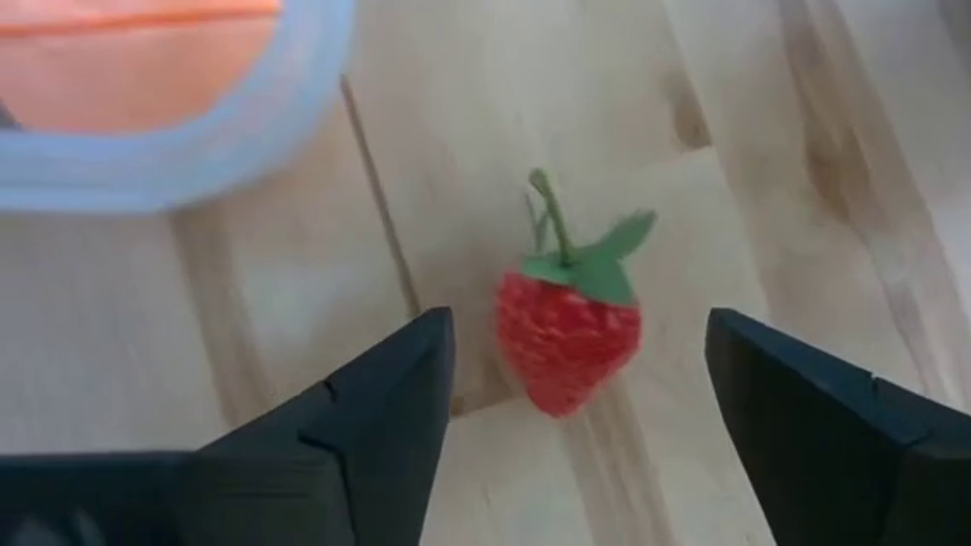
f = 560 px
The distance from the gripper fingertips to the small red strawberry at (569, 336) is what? ~0.6 centimeters
